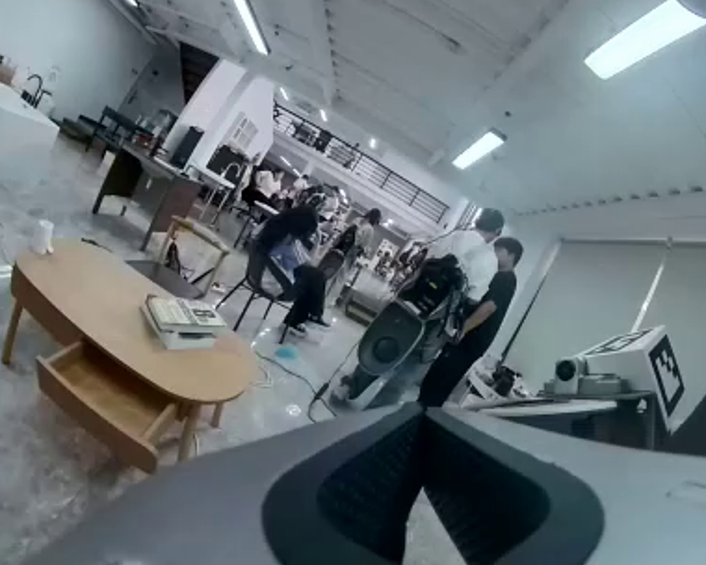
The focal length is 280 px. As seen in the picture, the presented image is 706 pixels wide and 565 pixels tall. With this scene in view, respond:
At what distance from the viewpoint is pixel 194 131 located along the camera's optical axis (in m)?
4.532

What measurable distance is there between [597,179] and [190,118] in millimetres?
6296

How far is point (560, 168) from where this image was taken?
8.026ft

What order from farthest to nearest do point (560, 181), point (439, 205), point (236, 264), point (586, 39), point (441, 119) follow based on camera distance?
point (439, 205) → point (236, 264) → point (441, 119) → point (560, 181) → point (586, 39)

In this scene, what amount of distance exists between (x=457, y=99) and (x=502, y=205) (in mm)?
2398

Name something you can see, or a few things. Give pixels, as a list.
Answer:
- distant coffee table (88, 289)

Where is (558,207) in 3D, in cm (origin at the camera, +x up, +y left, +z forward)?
(108.4, -287.5, 321.1)

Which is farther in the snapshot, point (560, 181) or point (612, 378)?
point (560, 181)

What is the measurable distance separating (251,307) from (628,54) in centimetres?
330.6

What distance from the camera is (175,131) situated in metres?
4.399

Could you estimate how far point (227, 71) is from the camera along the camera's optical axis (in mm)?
4415

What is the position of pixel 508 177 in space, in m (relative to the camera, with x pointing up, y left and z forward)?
(1.508, -2.145, 3.397)

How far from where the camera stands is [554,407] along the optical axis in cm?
12.8

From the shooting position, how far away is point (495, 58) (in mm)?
1696

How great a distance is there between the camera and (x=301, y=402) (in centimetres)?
173.3

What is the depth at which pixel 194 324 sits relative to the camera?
94.5 cm

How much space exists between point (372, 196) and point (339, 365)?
11.735ft

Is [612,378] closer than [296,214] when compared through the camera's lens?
Yes
